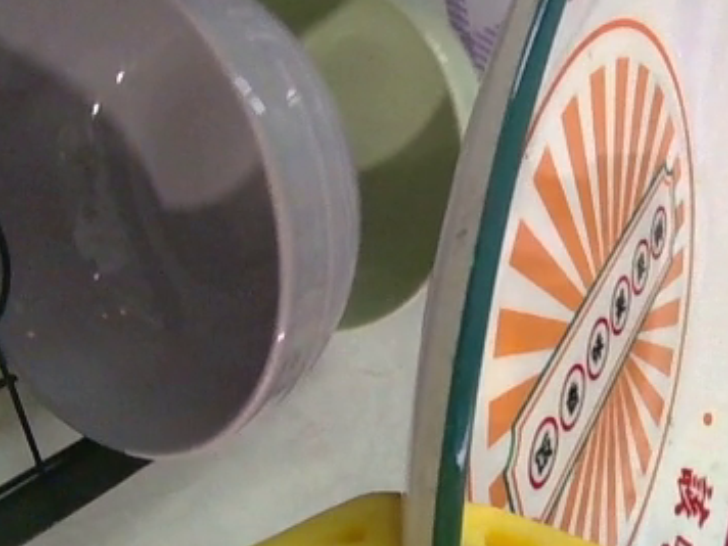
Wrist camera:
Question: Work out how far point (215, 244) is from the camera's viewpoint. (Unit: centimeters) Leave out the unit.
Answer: 28.0

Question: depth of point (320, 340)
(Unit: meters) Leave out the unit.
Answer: 0.228

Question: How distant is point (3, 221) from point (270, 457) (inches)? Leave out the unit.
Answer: 7.8

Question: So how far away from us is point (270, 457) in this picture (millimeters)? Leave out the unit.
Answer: 430

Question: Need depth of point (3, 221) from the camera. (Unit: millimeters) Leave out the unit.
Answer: 288

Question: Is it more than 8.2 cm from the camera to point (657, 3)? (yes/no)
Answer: Yes

